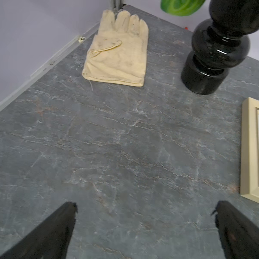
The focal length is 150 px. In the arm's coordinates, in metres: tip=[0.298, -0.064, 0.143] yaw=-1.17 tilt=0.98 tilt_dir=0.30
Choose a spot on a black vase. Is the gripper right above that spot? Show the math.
Black vase: at (218, 51)
Where the gripper would land: (127, 211)
Offset right in the picture ≈ 0.136 m
Offset up in the picture ≈ 0.217 m
Picture right, in the arm's axes = (cos(yaw), sin(yaw)) = (cos(-1.17), sin(-1.17)) = (0.390, -0.921)
Picture up, in the arm's axes = (-sin(yaw), cos(yaw)) = (0.921, 0.390)
Move = offset right * picture right + offset up * picture up = 0.136 * (0.390, -0.921) + 0.217 * (0.921, 0.390) = (0.253, -0.041) m
Goal = tip + move = (0.298, -0.064) + (0.253, -0.041) = (0.551, -0.105) m
Distance to move = sqrt(0.253^2 + (-0.041)^2) = 0.256 m
Lined up (within 0.02 m)? 0.256 >= 0.02, so no
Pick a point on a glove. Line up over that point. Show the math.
Glove: at (119, 51)
Where the gripper would land: (127, 211)
Offset right in the picture ≈ -0.032 m
Offset up in the picture ≈ 0.312 m
Picture right, in the arm's axes = (cos(yaw), sin(yaw)) = (cos(-1.17), sin(-1.17)) = (0.390, -0.921)
Picture up, in the arm's axes = (-sin(yaw), cos(yaw)) = (0.921, 0.390)
Move = offset right * picture right + offset up * picture up = -0.032 * (0.390, -0.921) + 0.312 * (0.921, 0.390) = (0.275, 0.151) m
Goal = tip + move = (0.298, -0.064) + (0.275, 0.151) = (0.573, 0.087) m
Distance to move = sqrt(0.275^2 + 0.151^2) = 0.314 m
Lined up before moving (within 0.02 m)? 0.314 >= 0.02, so no
